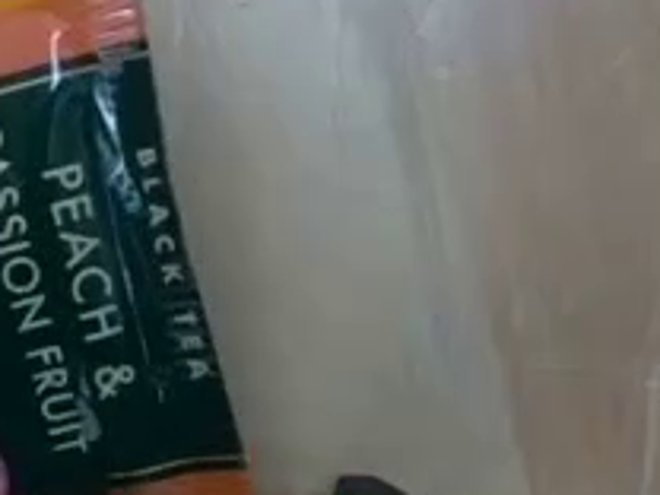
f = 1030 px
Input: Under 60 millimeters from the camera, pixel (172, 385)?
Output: No.
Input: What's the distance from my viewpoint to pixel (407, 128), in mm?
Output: 109 millimeters.
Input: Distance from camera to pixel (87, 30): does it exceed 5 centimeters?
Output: Yes.
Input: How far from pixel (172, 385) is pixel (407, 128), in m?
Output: 0.035 meters.
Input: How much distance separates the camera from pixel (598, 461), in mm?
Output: 115 millimeters.
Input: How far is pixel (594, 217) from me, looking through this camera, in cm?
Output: 11.3 centimeters.
